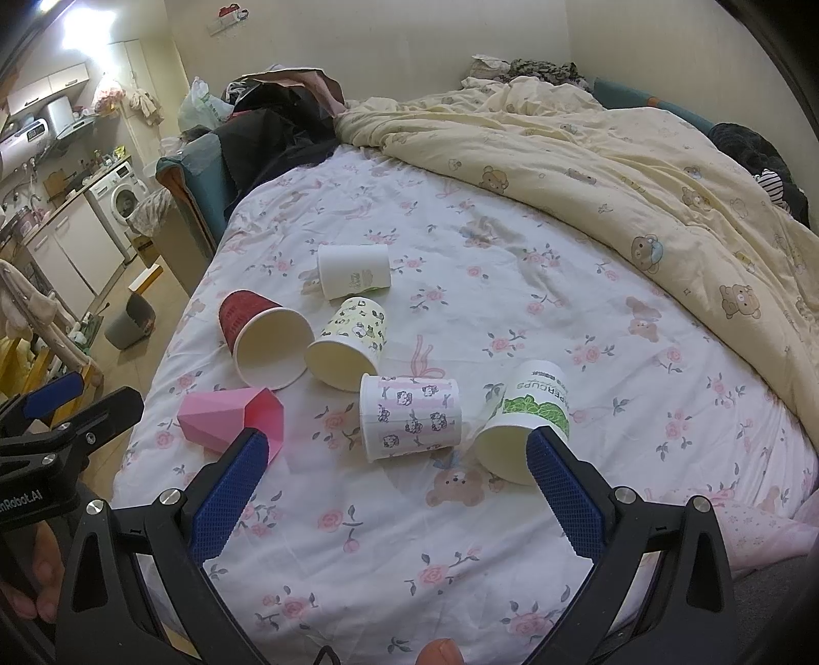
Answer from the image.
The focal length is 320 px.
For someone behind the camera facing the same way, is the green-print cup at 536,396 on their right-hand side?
Yes

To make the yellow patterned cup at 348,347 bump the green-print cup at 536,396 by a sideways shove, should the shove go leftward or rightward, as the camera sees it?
Rightward

